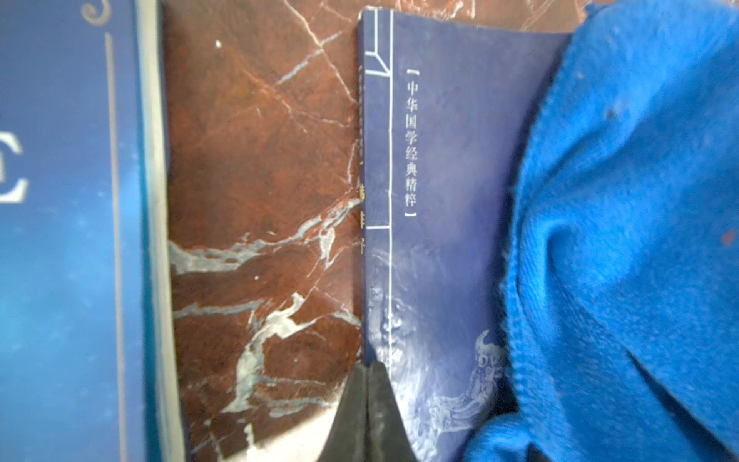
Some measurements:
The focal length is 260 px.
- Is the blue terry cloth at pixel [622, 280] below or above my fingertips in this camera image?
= above
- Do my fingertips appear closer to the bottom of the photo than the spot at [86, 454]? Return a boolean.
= false
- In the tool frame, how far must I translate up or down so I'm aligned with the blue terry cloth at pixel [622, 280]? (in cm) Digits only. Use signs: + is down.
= -2.7
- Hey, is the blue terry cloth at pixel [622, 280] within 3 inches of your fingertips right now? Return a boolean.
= false
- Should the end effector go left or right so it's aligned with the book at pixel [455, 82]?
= right
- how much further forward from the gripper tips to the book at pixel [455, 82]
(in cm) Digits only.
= 5.2
